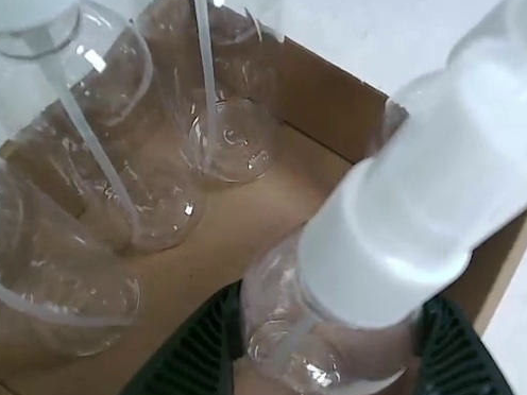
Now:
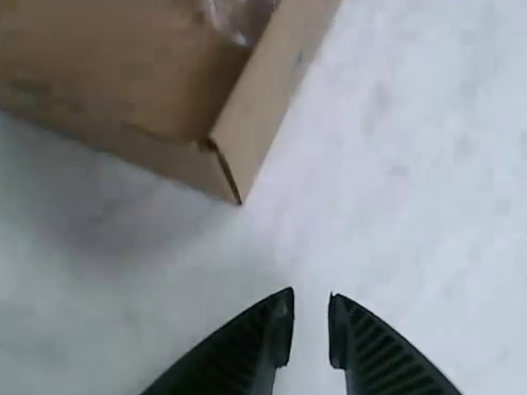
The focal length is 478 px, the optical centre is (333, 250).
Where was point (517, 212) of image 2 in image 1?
out of view
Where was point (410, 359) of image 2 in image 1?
on the gripper
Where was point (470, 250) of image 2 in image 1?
out of view
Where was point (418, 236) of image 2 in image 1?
out of view
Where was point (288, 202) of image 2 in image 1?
out of view
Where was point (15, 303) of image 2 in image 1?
out of view
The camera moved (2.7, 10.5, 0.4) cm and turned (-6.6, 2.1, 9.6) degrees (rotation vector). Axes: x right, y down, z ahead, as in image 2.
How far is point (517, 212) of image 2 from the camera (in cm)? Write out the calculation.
Match in image 1: out of view, so can't triangulate
Depth by eye ~ 17.2 cm
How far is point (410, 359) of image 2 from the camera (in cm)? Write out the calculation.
Match in image 1: it moves with the camera, so can't triangulate
Depth by eye ~ 10.9 cm
